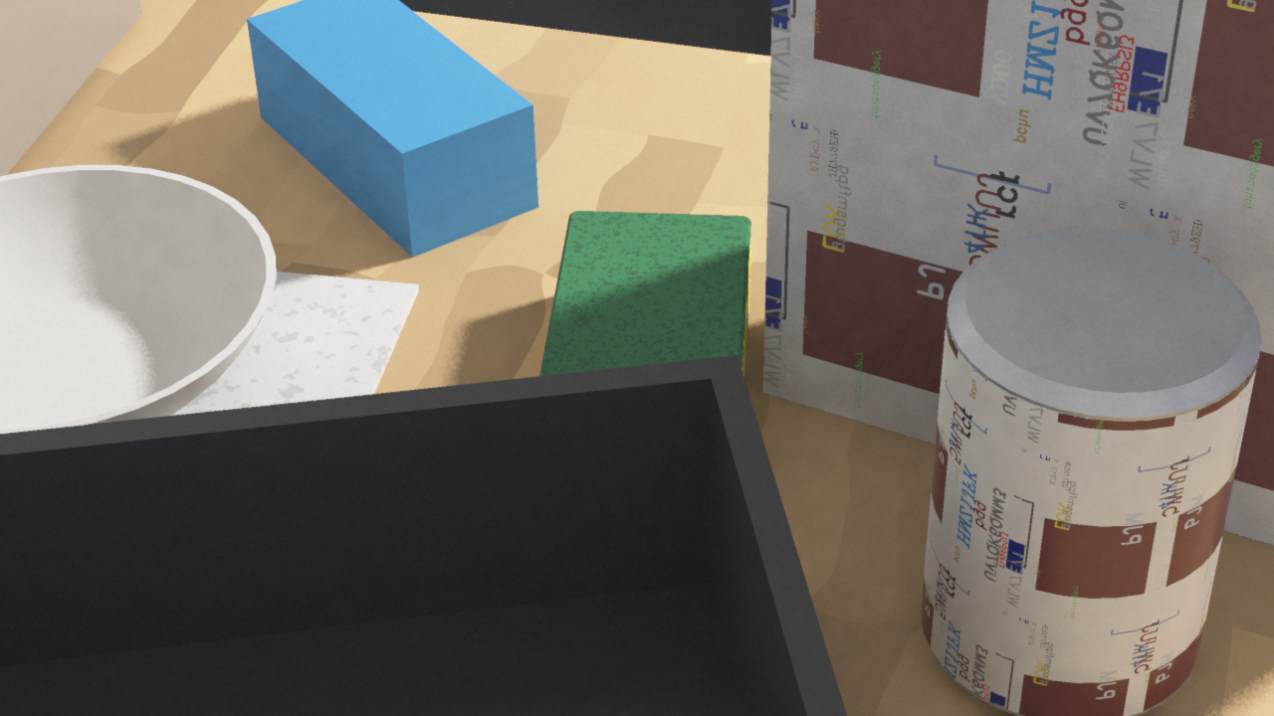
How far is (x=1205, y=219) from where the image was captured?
0.56m

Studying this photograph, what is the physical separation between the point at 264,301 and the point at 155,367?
1.96 inches

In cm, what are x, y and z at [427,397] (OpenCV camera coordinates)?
(-5.3, 1.0, 55.1)

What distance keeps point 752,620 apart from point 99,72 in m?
0.42

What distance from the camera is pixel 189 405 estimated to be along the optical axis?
0.67 meters

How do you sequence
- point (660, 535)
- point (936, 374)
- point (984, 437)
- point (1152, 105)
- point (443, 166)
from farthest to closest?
point (443, 166), point (936, 374), point (660, 535), point (1152, 105), point (984, 437)

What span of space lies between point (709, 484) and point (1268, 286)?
154 millimetres

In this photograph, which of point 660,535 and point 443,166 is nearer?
point 660,535

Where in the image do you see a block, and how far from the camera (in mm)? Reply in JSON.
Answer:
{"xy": [396, 117], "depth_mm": 721}

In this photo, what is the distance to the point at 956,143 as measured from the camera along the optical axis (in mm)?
583

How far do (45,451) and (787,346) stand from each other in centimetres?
22.5

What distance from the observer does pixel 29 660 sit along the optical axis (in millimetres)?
580

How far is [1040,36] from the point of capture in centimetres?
55.3

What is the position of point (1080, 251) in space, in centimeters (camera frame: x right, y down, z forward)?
(10.9, -2.6, 53.6)

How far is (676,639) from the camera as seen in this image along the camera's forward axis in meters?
0.58

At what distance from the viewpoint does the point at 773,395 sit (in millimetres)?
667

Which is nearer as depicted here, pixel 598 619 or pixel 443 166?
pixel 598 619

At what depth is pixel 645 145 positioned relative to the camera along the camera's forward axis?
782 millimetres
